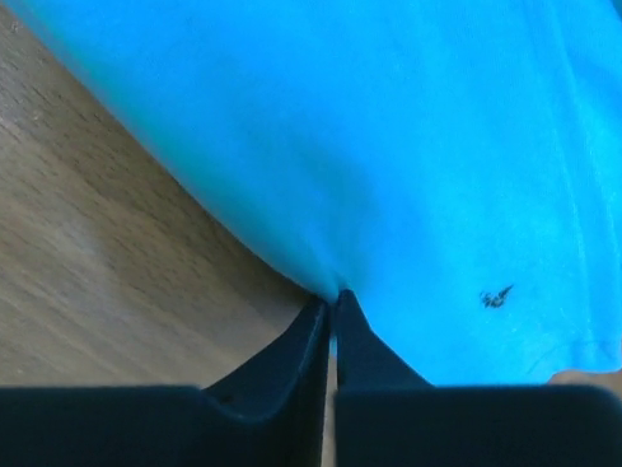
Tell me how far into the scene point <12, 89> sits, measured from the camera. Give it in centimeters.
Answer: 10.2 centimeters.
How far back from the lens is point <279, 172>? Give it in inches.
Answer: Approximately 5.0 inches.
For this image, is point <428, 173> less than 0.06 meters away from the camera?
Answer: No.
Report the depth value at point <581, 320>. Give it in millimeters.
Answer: Looks like 179 millimeters.
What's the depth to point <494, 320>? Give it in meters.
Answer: Depth: 0.170 meters.
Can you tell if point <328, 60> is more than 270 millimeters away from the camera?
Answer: No.
